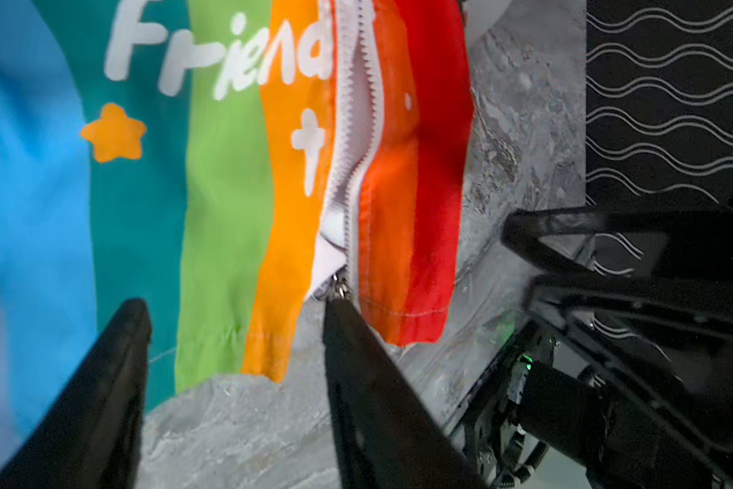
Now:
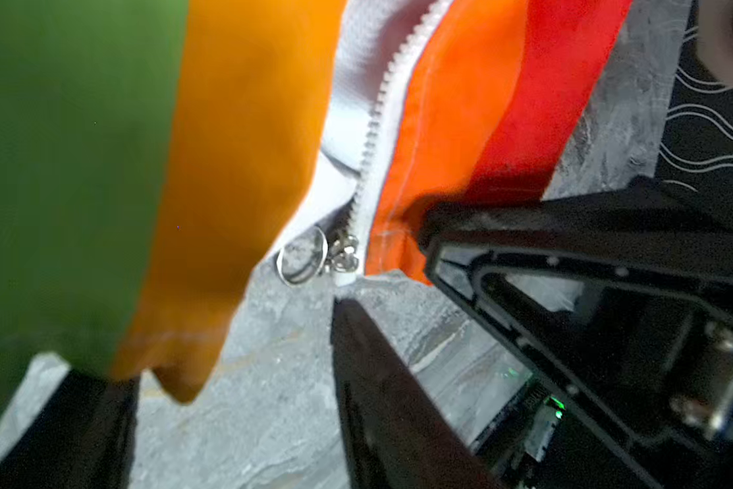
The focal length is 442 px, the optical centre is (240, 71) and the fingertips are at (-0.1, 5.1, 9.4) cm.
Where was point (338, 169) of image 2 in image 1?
[333, 247]
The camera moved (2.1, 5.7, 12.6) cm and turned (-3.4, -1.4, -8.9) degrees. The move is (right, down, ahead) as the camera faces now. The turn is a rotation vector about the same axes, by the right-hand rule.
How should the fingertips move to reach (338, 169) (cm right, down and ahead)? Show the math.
Same point in image 1: (333, 247)
Lens distortion: small, but non-square pixels can throw off triangulation
Depth by eye ≈ 13.3 cm
Right of the camera ≈ 2.9 cm
Down from the camera ≈ 2.8 cm
From the fingertips = (right, down, depth) − fingertips = (2.9, 2.8, 13.3) − (-0.1, 5.1, 9.4) = (3.0, -2.3, 3.9) cm
If I closed now, would that point be between the fingertips? no
